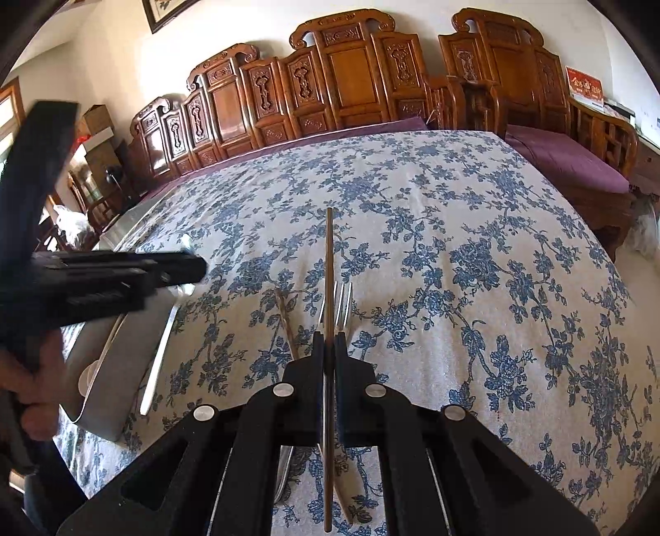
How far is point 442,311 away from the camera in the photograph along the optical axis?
0.601ft

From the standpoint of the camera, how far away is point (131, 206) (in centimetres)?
134.9

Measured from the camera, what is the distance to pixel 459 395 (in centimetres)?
13.7

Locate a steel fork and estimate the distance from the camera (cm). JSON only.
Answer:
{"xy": [343, 303], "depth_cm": 21.5}

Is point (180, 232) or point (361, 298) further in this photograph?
point (180, 232)

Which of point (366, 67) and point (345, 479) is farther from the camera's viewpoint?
point (366, 67)

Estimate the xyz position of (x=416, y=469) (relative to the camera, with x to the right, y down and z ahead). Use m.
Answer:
(0.021, 0.045, 0.045)

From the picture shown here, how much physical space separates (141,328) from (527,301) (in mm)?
372

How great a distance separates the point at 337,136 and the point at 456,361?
1.069 m

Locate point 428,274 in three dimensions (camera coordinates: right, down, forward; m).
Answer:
(0.088, -0.003, 0.213)

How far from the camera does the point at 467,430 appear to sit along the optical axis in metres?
0.055

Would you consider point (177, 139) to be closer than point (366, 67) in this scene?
No

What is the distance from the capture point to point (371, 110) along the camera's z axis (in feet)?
3.258

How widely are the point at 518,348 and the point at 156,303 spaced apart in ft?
1.139

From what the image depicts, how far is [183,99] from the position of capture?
113.0cm

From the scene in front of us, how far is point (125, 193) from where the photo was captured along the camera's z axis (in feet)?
4.492

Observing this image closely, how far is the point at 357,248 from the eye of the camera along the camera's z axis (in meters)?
0.262

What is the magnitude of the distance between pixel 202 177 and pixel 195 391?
27.82 inches

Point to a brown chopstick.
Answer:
(329, 255)
